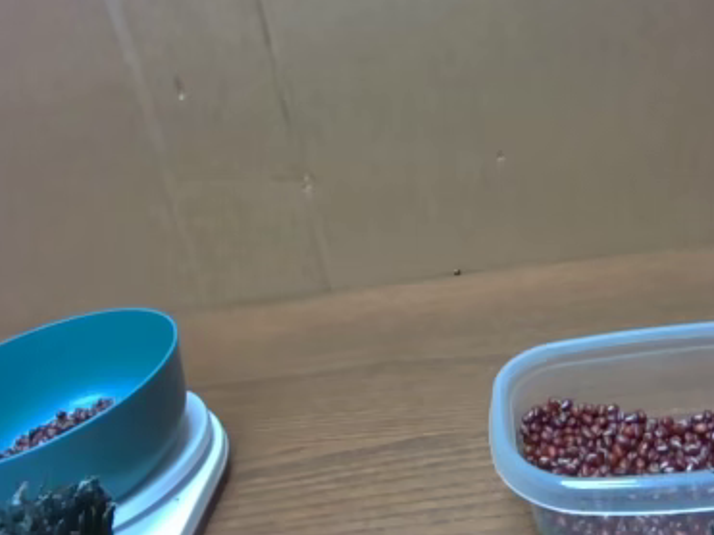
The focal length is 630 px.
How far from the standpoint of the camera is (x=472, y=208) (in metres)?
0.61

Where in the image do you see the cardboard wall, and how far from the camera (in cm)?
(580, 102), 55.4 cm

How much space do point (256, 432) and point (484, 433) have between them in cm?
16.9

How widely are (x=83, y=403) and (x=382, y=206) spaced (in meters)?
0.32

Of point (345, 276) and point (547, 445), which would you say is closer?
point (547, 445)

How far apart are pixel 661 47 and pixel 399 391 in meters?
0.37

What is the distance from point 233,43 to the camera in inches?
23.47

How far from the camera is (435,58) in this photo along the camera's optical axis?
565 mm

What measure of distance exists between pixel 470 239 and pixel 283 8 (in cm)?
27.5

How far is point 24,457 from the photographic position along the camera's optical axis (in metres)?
0.31

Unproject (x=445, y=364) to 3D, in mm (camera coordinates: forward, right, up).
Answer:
(485, 70, -77)

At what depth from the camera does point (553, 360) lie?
32.9 centimetres

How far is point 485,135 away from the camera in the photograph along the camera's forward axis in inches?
22.89

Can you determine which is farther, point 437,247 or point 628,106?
point 437,247

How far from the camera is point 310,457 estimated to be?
419mm

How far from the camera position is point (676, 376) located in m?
0.32

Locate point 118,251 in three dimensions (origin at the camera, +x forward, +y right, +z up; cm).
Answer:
(70.2, -25.5, 1.7)

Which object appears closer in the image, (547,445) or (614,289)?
(547,445)
